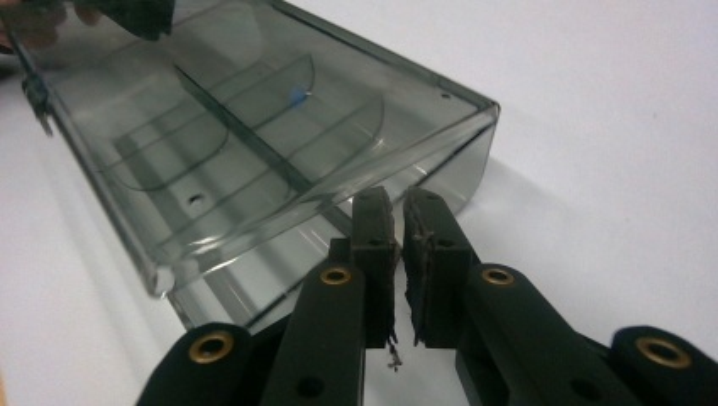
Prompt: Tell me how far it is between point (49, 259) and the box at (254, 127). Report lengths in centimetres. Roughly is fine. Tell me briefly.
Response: roughly 12 cm

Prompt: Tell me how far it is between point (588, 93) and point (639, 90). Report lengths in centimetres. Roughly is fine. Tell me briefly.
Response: roughly 3 cm

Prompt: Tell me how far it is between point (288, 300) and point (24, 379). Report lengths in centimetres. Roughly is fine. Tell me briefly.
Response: roughly 11 cm

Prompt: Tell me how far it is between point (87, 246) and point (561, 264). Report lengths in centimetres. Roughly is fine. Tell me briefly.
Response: roughly 21 cm

